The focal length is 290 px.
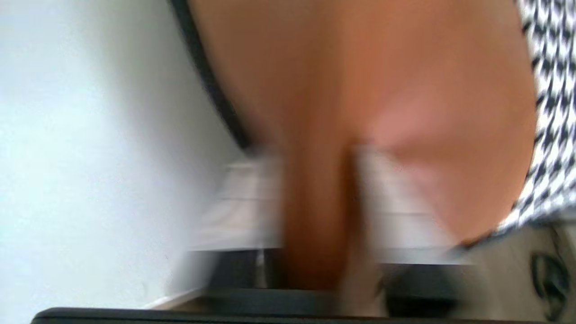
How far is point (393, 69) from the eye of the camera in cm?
16.4

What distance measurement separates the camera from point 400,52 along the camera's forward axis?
0.542ft

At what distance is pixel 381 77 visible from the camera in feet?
0.517
